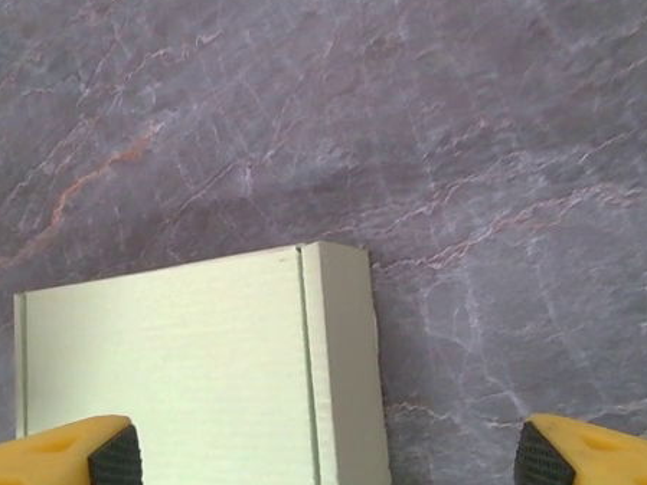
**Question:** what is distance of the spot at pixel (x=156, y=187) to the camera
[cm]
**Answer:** 26.5

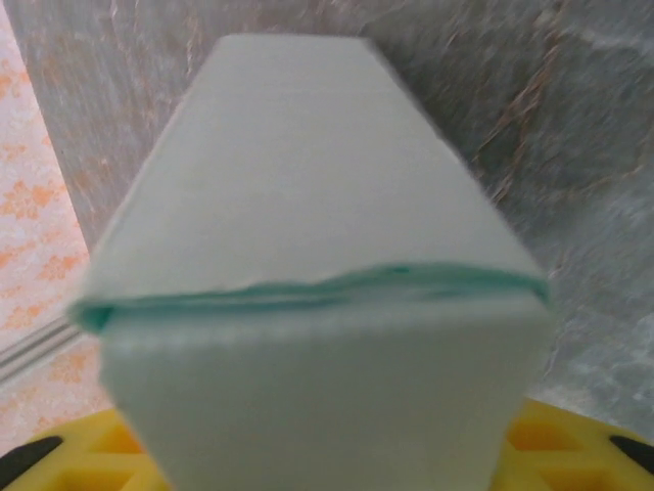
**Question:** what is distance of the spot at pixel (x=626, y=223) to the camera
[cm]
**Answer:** 9.4

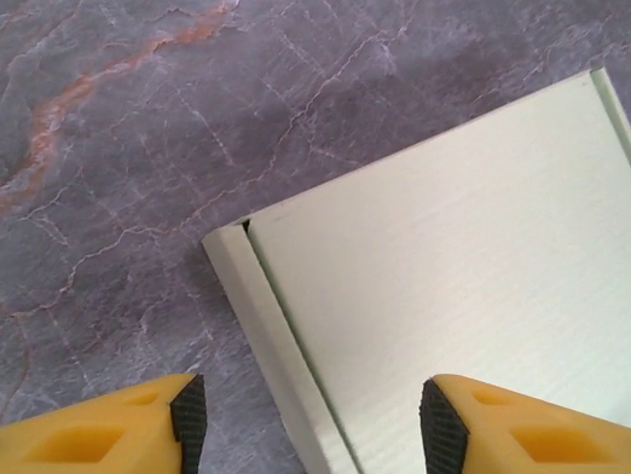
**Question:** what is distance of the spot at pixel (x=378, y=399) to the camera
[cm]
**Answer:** 12.5

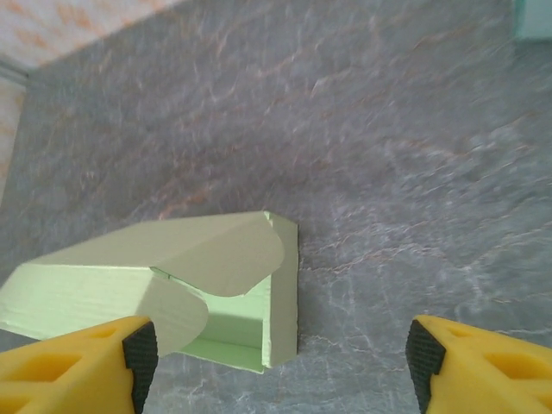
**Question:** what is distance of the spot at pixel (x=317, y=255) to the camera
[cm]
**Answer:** 25.9

